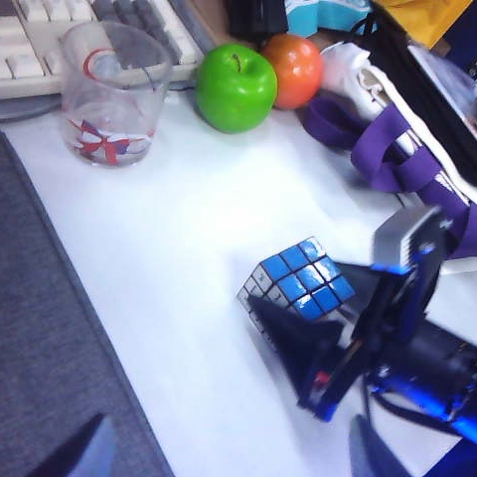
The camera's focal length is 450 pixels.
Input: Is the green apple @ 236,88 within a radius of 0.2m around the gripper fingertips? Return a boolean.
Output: false
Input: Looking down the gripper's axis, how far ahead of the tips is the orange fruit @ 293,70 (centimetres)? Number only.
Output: 43.3
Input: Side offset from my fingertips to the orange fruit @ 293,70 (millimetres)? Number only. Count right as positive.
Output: 27
